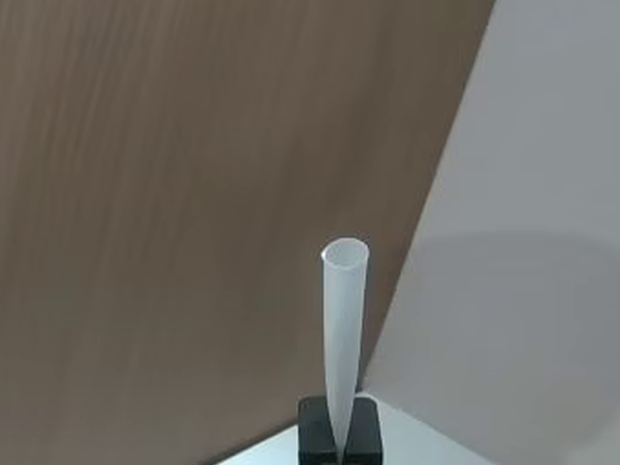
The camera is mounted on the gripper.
Going straight from the point at column 337, row 66 to the straw @ column 342, row 335 covers 41.7 cm.
From the viewpoint of this photo, the straw @ column 342, row 335 is 14.9 cm away.
Looking through the camera, the point at column 229, row 6 is about 42.2 cm away.
Of the point at column 372, row 211 and the point at column 337, row 66, the one in front from the camera's view is the point at column 337, row 66.
The scene depth at the point at column 19, row 64 is 32.7 cm.
Comparing the point at column 244, row 147 with the point at column 392, row 152, the object at greater depth is the point at column 392, row 152.
As far as I can tell, the point at column 163, row 374 is 51.2 cm from the camera.
A string stretched from the point at column 19, row 64 to the point at column 229, row 6 would measure 13.9 cm.
